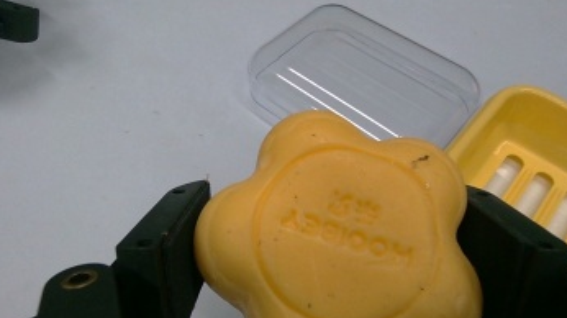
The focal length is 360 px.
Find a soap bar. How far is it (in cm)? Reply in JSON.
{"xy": [330, 254], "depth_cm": 6.1}
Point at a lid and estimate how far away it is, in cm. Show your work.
Location: (340, 64)
Edge pixels: (254, 56), (478, 90)
Apparent size = √((478 − 254)² + (90 − 56)²) = 227 px
Real size ≈ 15.5 cm
Distance = focal length × real size ÷ apparent size = 360 × 15.5 ÷ 227 = 24.6 cm
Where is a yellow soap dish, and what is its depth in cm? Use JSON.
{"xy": [539, 153], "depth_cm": 19.9}
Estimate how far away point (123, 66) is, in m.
0.249
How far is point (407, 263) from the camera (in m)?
0.060
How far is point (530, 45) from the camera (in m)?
0.261
